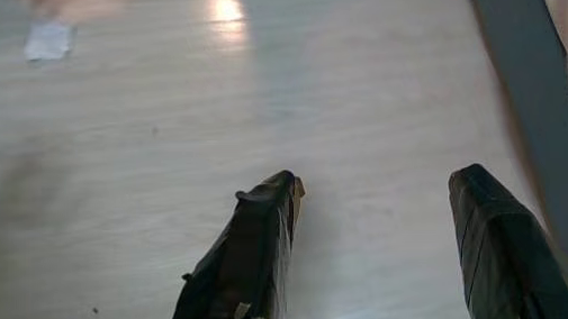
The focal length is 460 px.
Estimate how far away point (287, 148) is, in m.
0.759
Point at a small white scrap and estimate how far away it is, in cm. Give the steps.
Position in the image: (51, 36)
Endpoints: (27, 40), (71, 40)
Size in pixels = 71 - 27 = 44 px
True size: about 8.1 cm
Depth = focal length * true size / size in pixels = 460 * 8.1 / 44 = 84.7 cm
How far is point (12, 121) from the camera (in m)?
0.802
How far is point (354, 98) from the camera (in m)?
0.800
